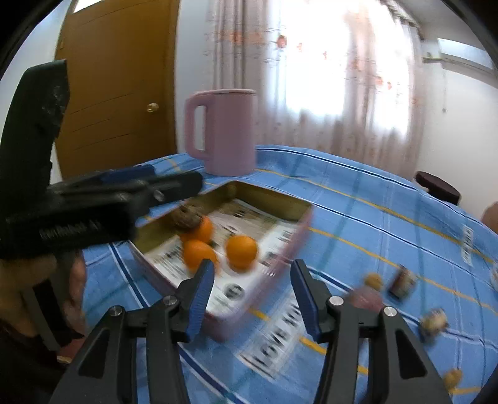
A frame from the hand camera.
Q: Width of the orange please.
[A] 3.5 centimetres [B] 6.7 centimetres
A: A
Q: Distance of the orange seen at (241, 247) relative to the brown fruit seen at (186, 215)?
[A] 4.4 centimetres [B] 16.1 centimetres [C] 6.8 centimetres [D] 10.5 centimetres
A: C
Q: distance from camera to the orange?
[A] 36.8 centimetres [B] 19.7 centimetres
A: B
